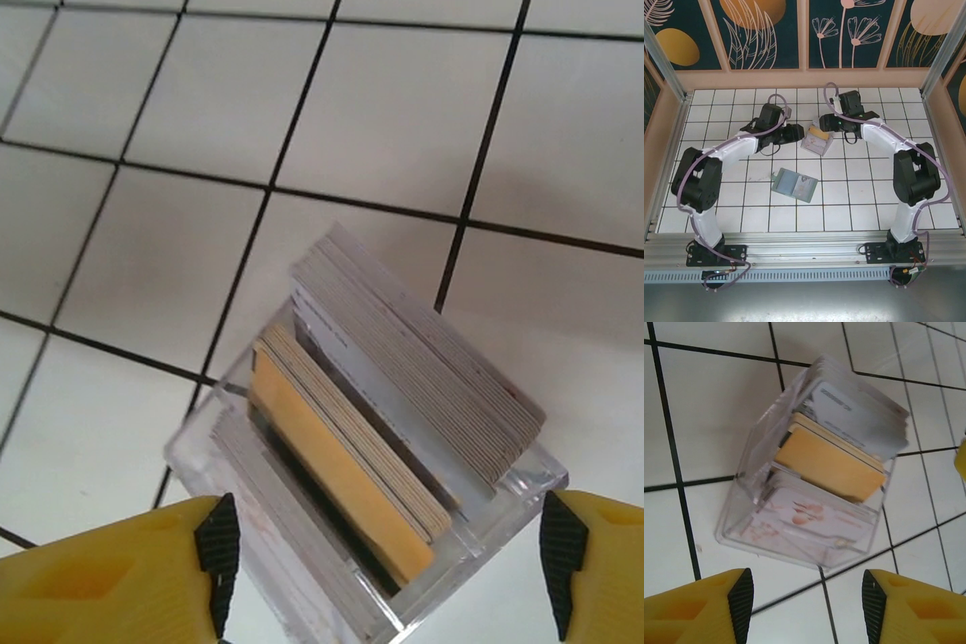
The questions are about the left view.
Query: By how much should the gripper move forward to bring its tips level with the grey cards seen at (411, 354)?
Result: Estimated 60 millimeters.
